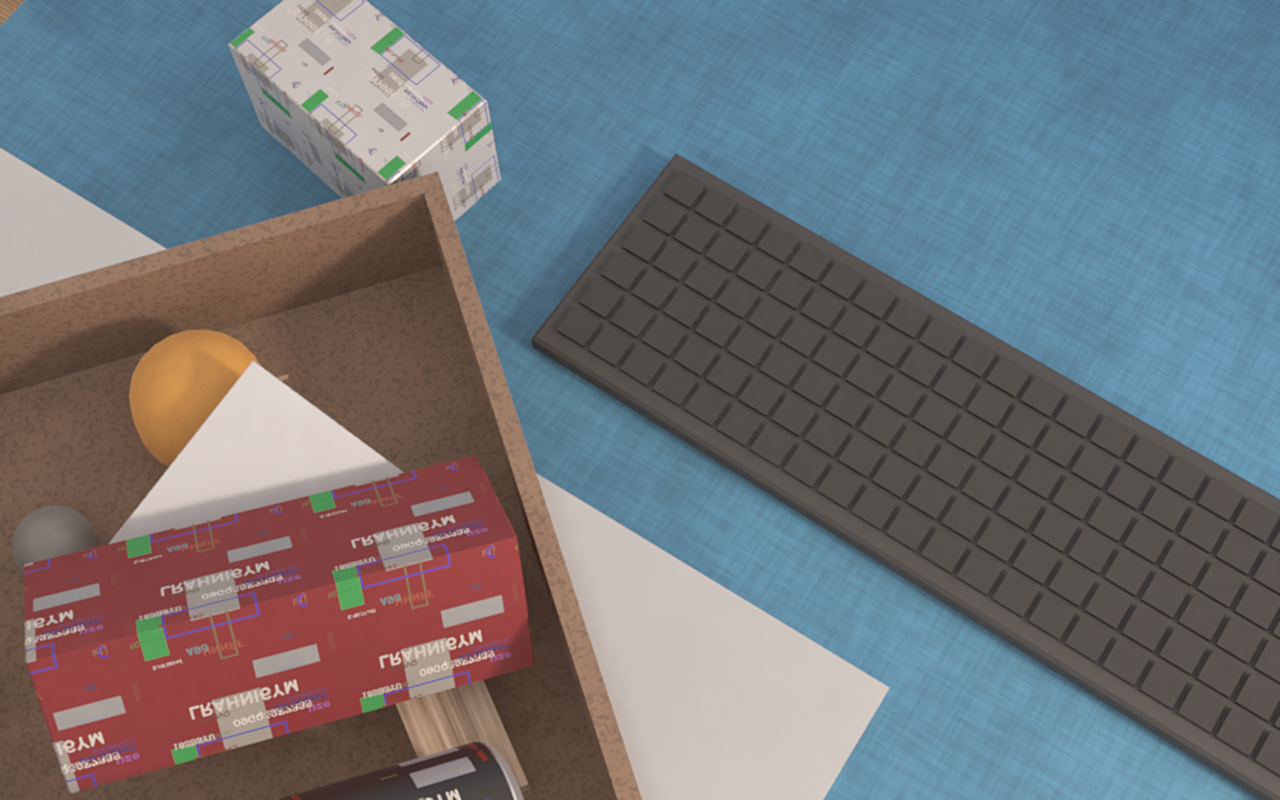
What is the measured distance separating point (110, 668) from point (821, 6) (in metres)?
0.521

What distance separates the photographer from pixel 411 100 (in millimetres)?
813

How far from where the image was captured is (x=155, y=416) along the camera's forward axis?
0.759 meters

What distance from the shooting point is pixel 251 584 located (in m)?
0.681

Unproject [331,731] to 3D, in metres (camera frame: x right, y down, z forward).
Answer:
(-0.141, 0.151, 0.761)

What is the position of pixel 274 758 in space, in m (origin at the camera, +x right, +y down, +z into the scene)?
(-0.166, 0.163, 0.757)

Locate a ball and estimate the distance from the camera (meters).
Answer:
[51, 535], 0.763 meters

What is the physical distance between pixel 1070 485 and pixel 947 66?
253 mm

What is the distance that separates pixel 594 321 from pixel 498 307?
0.055 metres

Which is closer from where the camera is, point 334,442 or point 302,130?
point 334,442

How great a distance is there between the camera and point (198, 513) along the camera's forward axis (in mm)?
746

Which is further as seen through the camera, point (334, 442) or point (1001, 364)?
point (1001, 364)

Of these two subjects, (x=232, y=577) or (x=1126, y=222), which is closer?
(x=232, y=577)

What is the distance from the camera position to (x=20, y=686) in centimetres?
77.2

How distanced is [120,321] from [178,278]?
0.138 ft

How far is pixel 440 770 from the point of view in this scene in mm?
665

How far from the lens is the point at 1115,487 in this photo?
0.790m

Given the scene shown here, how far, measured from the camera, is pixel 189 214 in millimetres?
877
